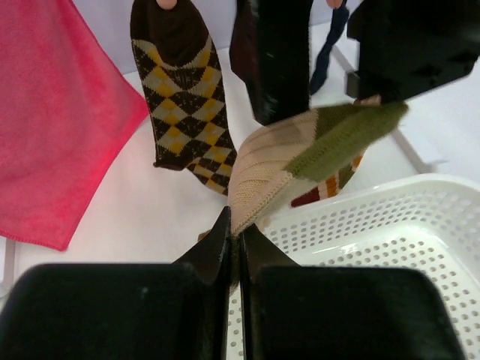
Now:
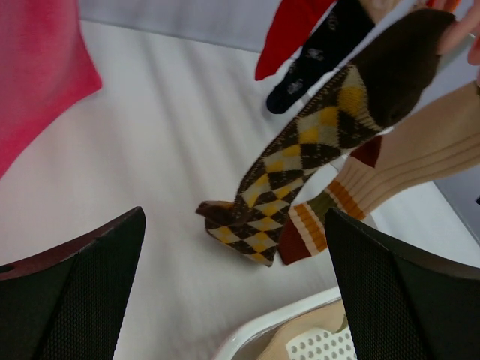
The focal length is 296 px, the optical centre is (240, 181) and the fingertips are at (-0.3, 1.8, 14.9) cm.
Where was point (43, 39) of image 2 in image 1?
[102, 93]
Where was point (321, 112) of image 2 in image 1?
[153, 72]
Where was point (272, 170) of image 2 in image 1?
[174, 122]
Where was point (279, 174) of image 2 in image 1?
[181, 123]
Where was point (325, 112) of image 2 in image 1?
[156, 71]
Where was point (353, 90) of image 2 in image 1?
[153, 51]
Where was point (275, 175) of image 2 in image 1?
[180, 125]
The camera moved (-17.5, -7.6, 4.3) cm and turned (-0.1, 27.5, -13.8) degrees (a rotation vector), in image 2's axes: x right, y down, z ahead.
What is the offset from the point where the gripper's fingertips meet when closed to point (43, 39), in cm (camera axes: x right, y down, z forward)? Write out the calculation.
Same point in image 1: (102, 93)
Lens distortion: small
Without the rotation = (102, 93) rotated by (0.1, -27.5, 13.8) degrees = (-98, -13)
Disparity in x = -98 − 43 = -141 px
Pixels from centre = -98 − 240 = -338 px
Depth = (focal length × move right − pixels from centre × move ahead) / disparity = (296 × (-17.5) − (-338) × 4.3) / (-141) = (-5180 − (-1453.4)) / (-141) = -3726.6 / (-141) = 26.4 cm
Right of the camera ≈ -17.9 cm
Down from the camera ≈ -13.0 cm
Offset = (right, down, depth) − fingertips = (-17.9, -13.0, 26.4) − (-0.3, 1.8, 14.9) = (-17.6, -14.8, 11.5) cm
Is that point where the fingertips would close? no
